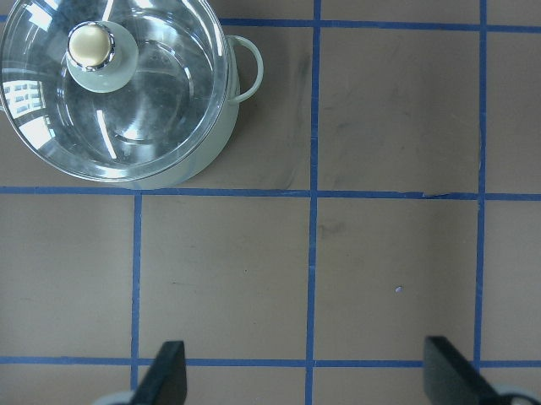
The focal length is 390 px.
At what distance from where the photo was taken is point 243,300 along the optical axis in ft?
1.78

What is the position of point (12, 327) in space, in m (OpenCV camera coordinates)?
(-0.367, 0.179, 0.540)

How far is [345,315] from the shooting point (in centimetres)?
54.5

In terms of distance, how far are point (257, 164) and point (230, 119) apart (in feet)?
0.28

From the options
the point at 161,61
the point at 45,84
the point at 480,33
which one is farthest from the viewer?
the point at 480,33

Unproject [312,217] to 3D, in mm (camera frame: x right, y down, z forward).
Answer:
(51, 24, 544)

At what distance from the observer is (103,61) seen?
1.140ft

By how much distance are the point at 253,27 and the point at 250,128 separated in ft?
0.46

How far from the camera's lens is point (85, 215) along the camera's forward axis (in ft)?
1.77

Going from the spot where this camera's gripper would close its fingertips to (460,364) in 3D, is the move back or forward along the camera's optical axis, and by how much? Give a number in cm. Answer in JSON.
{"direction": "back", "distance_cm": 3.8}

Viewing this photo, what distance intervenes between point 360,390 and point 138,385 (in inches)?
12.25

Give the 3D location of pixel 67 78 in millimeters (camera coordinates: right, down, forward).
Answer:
(-244, -143, 455)

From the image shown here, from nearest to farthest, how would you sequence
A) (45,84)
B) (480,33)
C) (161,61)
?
(45,84) → (161,61) → (480,33)

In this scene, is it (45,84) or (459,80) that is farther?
(459,80)

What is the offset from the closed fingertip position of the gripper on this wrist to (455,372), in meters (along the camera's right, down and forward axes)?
(0.045, -0.007, -0.040)

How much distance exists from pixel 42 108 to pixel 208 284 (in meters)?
0.30

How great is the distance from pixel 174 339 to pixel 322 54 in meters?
0.45

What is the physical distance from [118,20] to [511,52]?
1.719 ft

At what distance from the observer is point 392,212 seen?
54.5 centimetres

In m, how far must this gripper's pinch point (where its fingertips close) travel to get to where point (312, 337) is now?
0.41

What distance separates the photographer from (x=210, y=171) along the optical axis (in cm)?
54.1

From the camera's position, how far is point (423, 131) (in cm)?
54.4

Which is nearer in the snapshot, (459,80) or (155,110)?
(155,110)

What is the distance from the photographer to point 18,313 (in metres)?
0.54

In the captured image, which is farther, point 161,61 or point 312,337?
point 312,337

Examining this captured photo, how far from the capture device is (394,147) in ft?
1.78

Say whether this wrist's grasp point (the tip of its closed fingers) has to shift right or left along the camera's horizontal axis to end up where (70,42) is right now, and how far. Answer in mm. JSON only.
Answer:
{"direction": "left", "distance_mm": 193}
